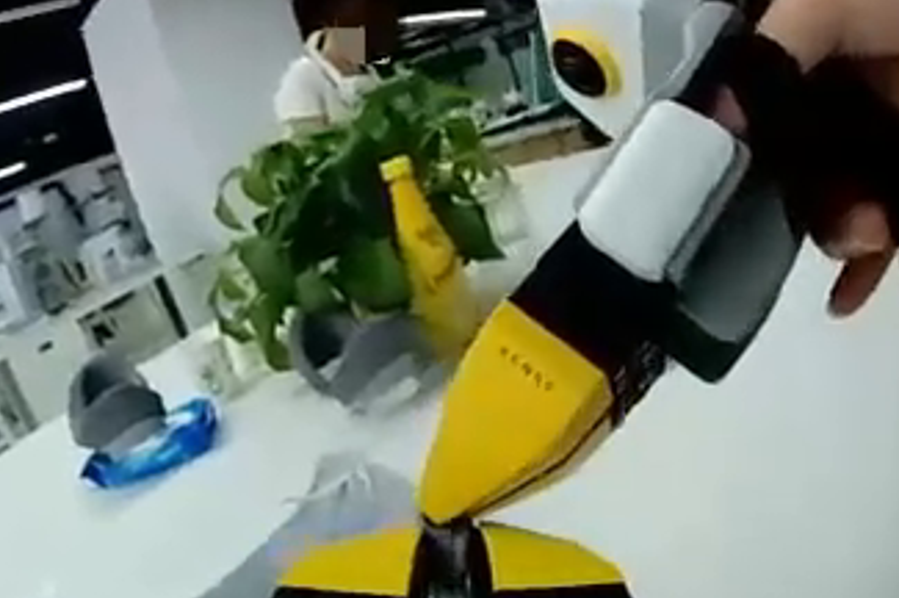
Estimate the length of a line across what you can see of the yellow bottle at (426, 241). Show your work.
True span ≈ 20.2 cm
Opposite edges: (406, 158), (453, 349)
Span in pixels = sqrt((453 - 406)^2 + (349 - 158)^2) = 197 px
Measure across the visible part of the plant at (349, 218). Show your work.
True span ≈ 38.1 cm
Opposite edges: (211, 291), (486, 147)
Span in pixels = sqrt((486 - 211)^2 + (291 - 147)^2) = 310 px
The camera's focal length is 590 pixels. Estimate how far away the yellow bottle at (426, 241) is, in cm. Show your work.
Distance = focal length * true span / span in pixels = 590 * 20.2 / 197 = 60.5 cm
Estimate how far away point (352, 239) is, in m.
0.588
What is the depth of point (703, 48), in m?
0.118
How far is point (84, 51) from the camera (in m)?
3.816
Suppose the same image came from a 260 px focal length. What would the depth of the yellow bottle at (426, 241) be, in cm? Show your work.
Distance = focal length * true span / span in pixels = 260 * 20.2 / 197 = 26.7 cm
